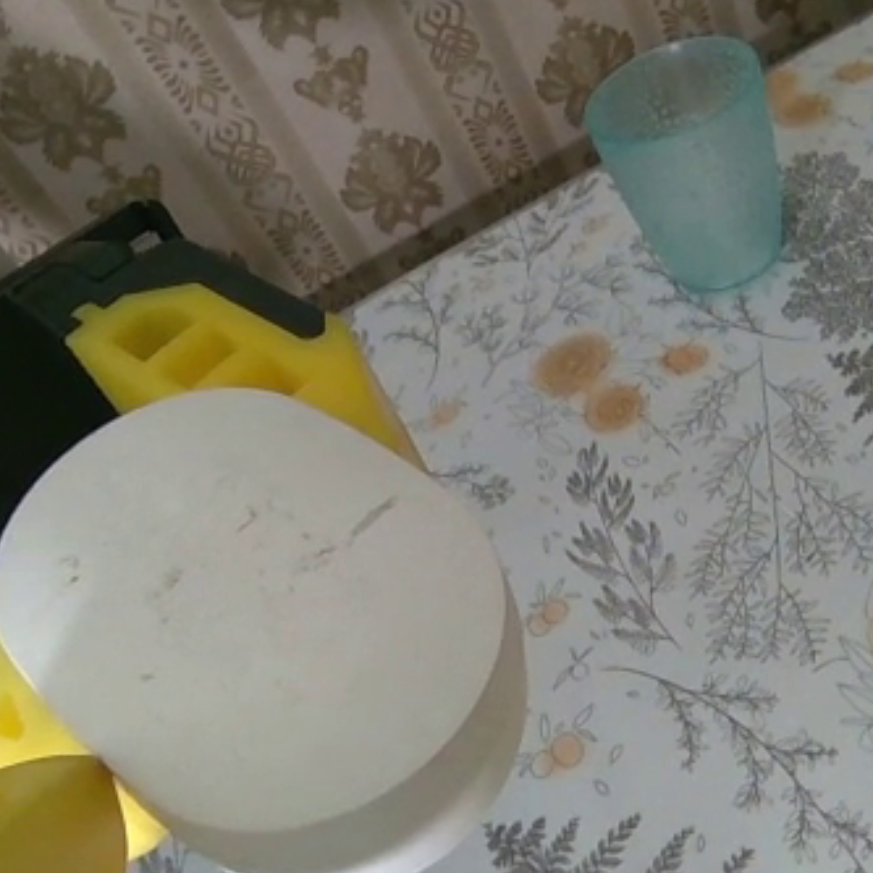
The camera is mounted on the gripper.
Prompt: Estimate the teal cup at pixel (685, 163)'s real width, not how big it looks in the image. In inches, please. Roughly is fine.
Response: 3 in wide.

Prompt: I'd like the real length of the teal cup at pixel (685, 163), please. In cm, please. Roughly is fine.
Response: That's around 11 cm.

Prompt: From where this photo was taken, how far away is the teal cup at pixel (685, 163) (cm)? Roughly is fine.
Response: Looks like 42 cm.

